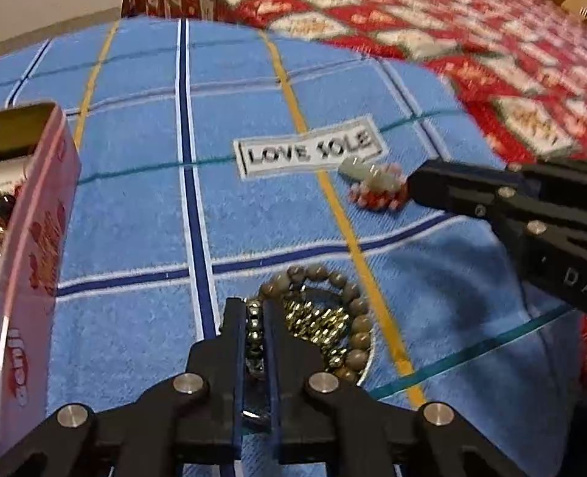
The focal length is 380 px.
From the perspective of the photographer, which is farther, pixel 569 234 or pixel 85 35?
pixel 85 35

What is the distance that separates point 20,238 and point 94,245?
50mm

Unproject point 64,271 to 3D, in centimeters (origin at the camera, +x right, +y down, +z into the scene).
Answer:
(-11.5, 1.8, 16.4)

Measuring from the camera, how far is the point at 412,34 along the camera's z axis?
0.411 m

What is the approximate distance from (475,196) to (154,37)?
327 mm

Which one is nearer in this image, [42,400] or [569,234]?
[569,234]

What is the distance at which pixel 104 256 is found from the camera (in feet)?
0.563

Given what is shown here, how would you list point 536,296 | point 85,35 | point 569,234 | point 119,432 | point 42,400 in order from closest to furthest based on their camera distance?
point 119,432, point 569,234, point 42,400, point 536,296, point 85,35

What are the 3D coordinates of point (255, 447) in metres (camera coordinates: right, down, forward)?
(-0.012, 0.079, 0.125)

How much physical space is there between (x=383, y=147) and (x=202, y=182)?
0.384ft

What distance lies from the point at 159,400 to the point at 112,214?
5.67 inches

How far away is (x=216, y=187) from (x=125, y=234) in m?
0.059

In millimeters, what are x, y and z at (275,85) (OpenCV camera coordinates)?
(-12, -117, 271)

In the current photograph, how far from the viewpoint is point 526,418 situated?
0.130m

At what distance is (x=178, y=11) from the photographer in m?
0.722

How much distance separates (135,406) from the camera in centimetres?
7.0

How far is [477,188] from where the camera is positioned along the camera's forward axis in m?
0.143

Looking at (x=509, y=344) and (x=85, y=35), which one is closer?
(x=509, y=344)

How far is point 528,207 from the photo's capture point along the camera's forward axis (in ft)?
0.387

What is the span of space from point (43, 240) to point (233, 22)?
50.1cm

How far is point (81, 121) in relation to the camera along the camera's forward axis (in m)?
0.233

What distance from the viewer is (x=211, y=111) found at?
251mm

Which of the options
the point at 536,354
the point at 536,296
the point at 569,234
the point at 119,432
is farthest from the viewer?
the point at 536,296
